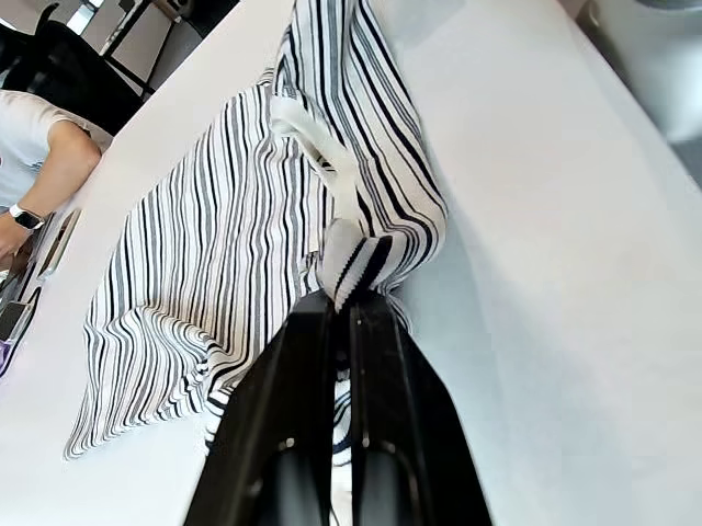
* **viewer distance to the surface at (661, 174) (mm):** 132
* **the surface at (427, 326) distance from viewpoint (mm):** 160
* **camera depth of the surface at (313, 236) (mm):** 207
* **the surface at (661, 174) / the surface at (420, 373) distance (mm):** 145
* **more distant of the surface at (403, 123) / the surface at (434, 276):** surface at (403, 123)
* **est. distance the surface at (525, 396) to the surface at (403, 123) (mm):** 168
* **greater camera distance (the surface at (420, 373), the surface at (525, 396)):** surface at (525, 396)
